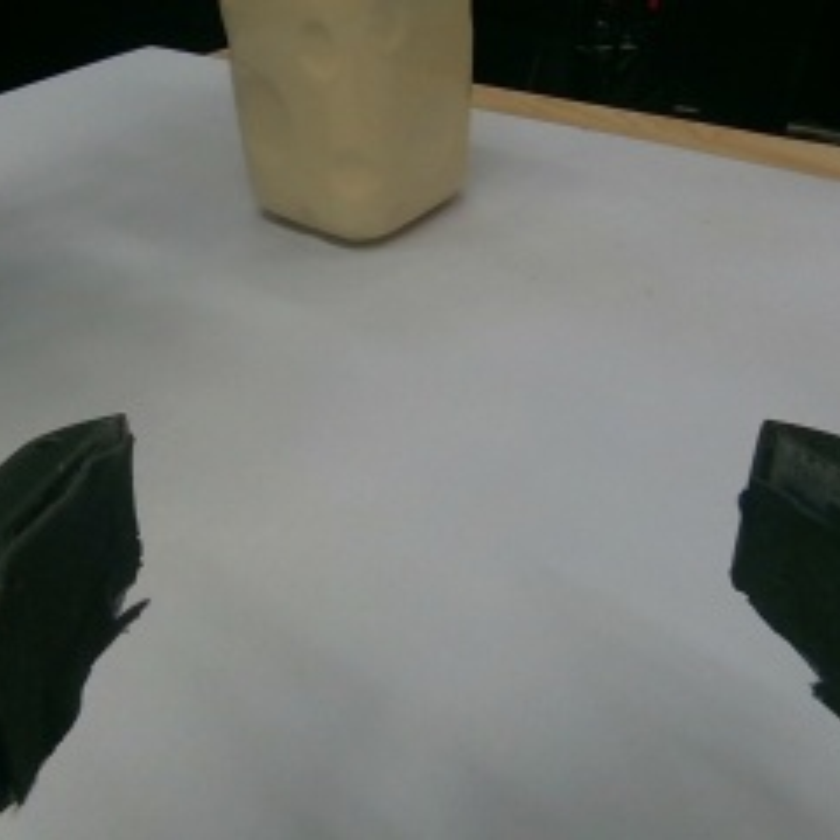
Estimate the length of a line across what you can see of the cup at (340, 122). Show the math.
Actual span: about 9.8 cm
Opposite edges: (239, 122), (467, 122)
Span in pixels = 467 - 239 = 228 px
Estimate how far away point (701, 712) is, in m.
0.161
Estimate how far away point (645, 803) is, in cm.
14.8
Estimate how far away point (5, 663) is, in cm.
6.6
